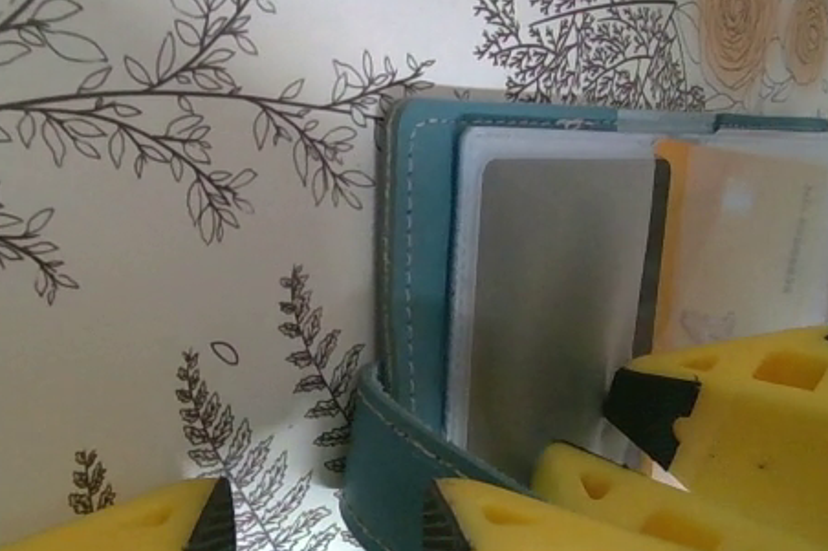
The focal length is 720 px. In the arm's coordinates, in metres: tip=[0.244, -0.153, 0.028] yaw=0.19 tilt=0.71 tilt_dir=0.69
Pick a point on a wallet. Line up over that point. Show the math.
Wallet: at (402, 449)
Where the gripper would land: (264, 469)
Offset right in the picture: about 0.015 m
Offset up in the picture: about 0.003 m
Picture right, in the arm's axes = (cos(yaw), sin(yaw)) = (cos(0.19), sin(0.19)) = (0.982, 0.189)
Picture up, in the arm's axes = (-sin(yaw), cos(yaw)) = (-0.189, 0.982)
Move = offset right * picture right + offset up * picture up = 0.015 * (0.982, 0.189) + 0.003 * (-0.189, 0.982) = (0.014, 0.006) m
Goal = tip + move = (0.244, -0.153) + (0.014, 0.006) = (0.258, -0.147) m
Length of the move = sqrt(0.014^2 + 0.006^2) = 0.015 m
Lined up before moving (within 0.02 m)? 0.015 < 0.02, so yes
